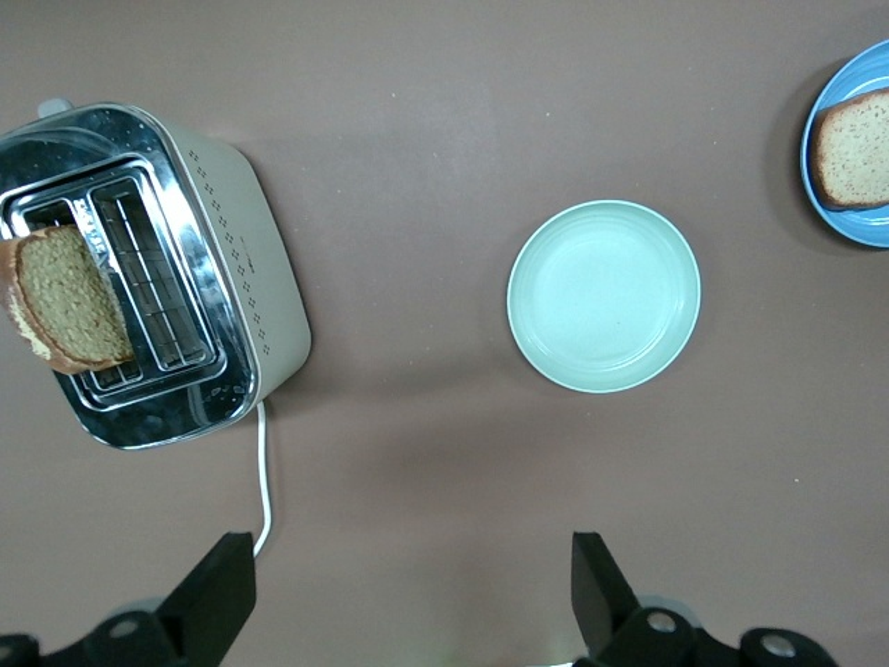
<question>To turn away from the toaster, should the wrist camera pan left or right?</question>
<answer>Right.</answer>
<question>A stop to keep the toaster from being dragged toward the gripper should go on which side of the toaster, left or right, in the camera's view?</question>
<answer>Right.</answer>
